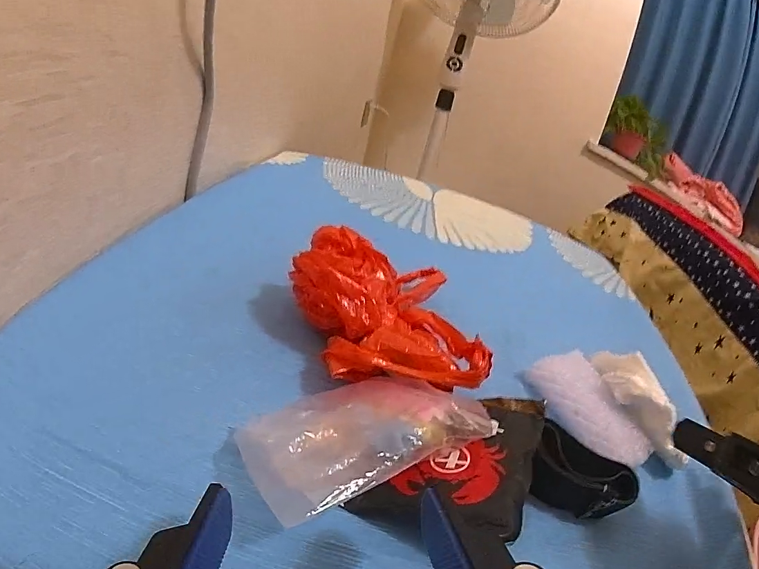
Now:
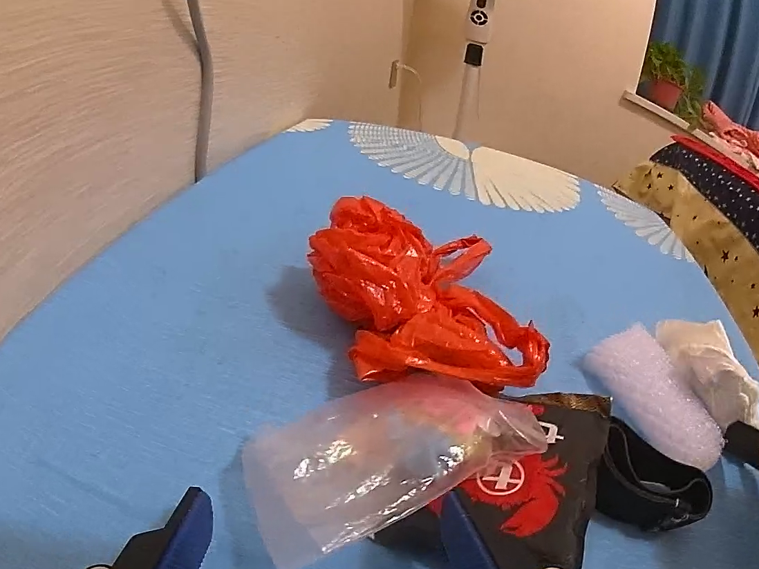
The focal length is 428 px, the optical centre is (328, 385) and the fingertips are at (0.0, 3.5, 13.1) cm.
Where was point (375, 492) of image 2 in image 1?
[351, 463]
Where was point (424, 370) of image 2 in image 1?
[386, 372]
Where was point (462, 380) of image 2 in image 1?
[419, 379]
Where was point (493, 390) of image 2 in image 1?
[444, 388]
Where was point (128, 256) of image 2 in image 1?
[122, 262]
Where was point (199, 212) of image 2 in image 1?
[187, 230]
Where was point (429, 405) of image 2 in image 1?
[393, 399]
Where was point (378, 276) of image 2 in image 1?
[351, 292]
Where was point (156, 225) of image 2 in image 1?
[148, 236]
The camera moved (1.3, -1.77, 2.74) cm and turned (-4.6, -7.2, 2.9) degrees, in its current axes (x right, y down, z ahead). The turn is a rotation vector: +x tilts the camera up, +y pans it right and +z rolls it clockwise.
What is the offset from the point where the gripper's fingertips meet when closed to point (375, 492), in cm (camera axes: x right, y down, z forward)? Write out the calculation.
Match in image 1: (351, 463)
Lens distortion: small
With the camera's turn undone = (351, 463) rotated by (4.6, 7.2, -2.9) degrees = (408, 426)
Shift in y = 426 - 492 = -66 px
Pixels from centre = 426 - 385 = 41 px
Depth = (focal length * move down - pixels from centre * move ahead) / shift = (428 * (-1.77) - 41 * 2.74) / (-66) = (-757.56 - 112.34) / (-66) = -869.9 / (-66) = 13.2 cm
Right of the camera = (x - centre x) * depth / focal length = (375 - 328) * 13.2 / 428 = 1.4 cm
Down from the camera = (y - centre y) * depth / focal length = (492 - 385) * 13.2 / 428 = 3.3 cm
Offset = (right, down, depth) - fingertips = (1.4, 3.3, 13.2) - (0.0, 3.5, 13.1) = (1.4, -0.2, 0.1) cm
Is that point where the fingertips would close? yes
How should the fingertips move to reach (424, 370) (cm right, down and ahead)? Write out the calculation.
Match in image 1: (386, 372)
Lens distortion: small
With the camera's turn undone = (386, 372) rotated by (4.6, 7.2, -2.9) degrees = (441, 332)
Shift in y = 332 - 370 = -38 px
Pixels from centre = 332 - 385 = -53 px
Depth = (focal length * move down - pixels from centre * move ahead) / shift = (428 * (-1.77) - (-53) * 2.74) / (-38) = (-757.56 - (-145.22)) / (-38) = -612.34 / (-38) = 16.1 cm
Right of the camera = (x - centre x) * depth / focal length = (424 - 328) * 16.1 / 428 = 3.6 cm
Down from the camera = (y - centre y) * depth / focal length = (370 - 385) * 16.1 / 428 = -0.6 cm
Offset = (right, down, depth) - fingertips = (3.6, -0.6, 16.1) - (0.0, 3.5, 13.1) = (3.6, -4.1, 3.0) cm
Is that point where the fingertips would close? no
